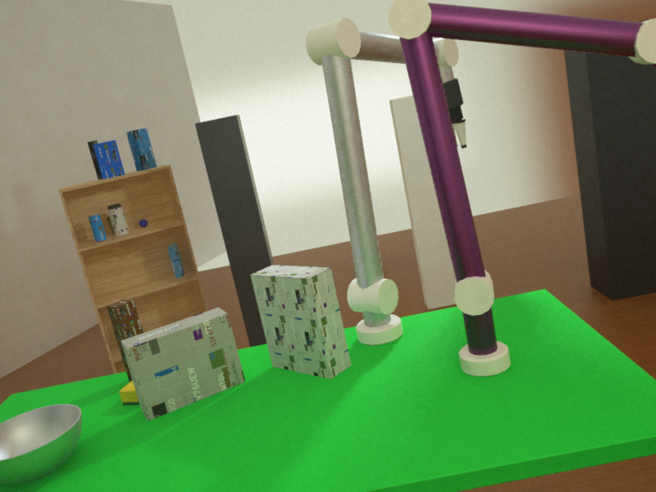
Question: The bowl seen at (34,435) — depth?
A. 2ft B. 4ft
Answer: B

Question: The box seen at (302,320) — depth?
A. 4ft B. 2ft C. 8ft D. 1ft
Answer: A

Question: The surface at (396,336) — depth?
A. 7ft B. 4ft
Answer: B

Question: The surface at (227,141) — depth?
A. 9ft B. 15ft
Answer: A

